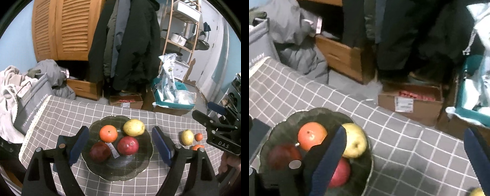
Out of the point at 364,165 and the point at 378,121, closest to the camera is the point at 364,165.
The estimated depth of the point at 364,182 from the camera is 307 mm.
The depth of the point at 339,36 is 942 mm.
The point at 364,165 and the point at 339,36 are 786 mm apart.
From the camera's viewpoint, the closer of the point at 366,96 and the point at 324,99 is the point at 324,99.
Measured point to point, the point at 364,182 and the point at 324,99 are 231 mm apart.
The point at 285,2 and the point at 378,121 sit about 744 mm from each other.
